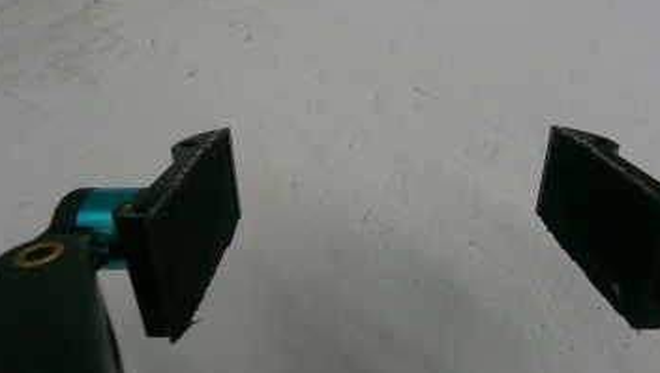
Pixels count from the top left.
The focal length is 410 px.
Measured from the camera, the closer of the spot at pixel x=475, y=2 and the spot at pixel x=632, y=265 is the spot at pixel x=632, y=265.
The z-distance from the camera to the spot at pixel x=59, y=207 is 83 millimetres.
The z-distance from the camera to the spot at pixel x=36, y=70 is 185 millimetres.
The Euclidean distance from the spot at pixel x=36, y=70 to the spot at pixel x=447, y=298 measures 196 millimetres.
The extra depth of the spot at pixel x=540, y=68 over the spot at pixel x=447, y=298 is 57 millimetres.
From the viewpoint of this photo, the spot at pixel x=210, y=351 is 120 millimetres away.
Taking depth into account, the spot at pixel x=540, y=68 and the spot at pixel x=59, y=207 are 191 millimetres apart.
